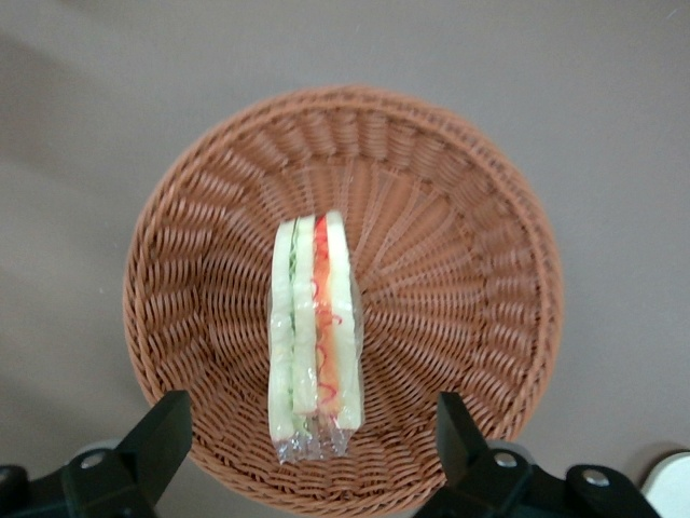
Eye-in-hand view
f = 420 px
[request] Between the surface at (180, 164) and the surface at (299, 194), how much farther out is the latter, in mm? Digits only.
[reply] 44
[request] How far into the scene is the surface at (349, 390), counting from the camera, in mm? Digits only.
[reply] 221
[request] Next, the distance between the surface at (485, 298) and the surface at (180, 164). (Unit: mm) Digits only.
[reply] 236
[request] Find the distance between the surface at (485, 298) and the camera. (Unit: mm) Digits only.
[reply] 318
